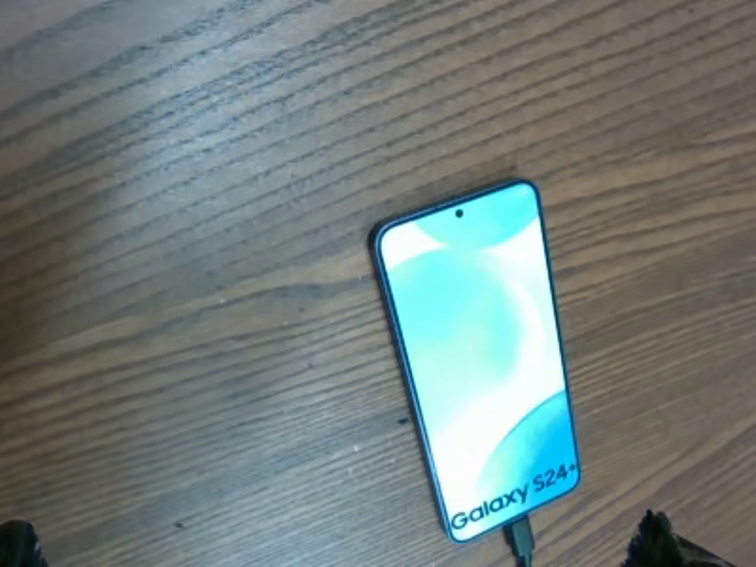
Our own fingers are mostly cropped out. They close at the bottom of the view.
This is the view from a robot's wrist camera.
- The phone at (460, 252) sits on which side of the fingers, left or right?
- Relative to the gripper, the phone is on the right.
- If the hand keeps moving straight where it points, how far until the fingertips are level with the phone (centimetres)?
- The forward offset of the phone from the gripper's fingertips along the gripper's pointing direction is 16.9 centimeters.
